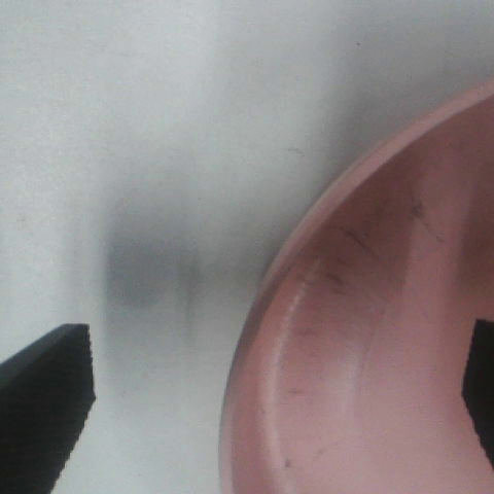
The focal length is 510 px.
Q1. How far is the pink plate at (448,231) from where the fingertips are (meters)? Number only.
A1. 0.068

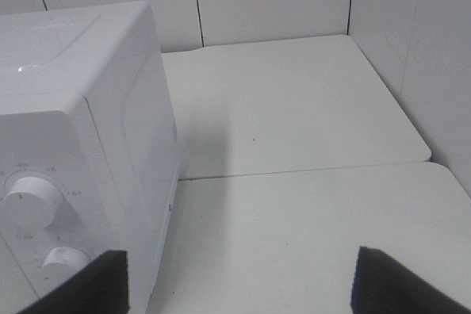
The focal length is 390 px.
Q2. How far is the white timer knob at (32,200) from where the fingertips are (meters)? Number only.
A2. 0.224

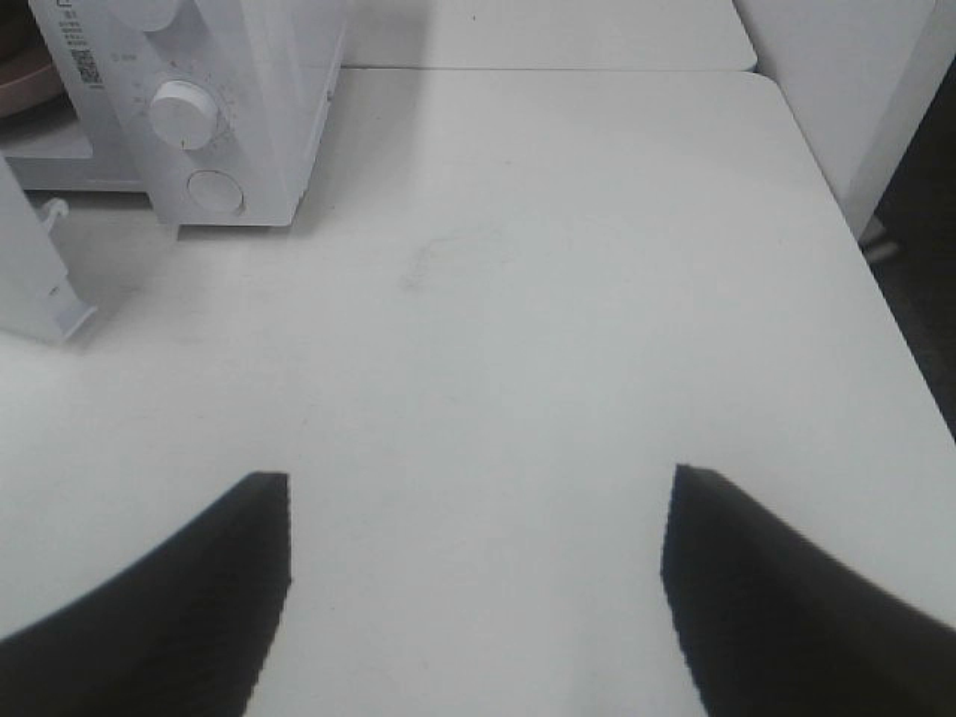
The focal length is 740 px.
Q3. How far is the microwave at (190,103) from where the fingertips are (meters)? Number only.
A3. 0.395

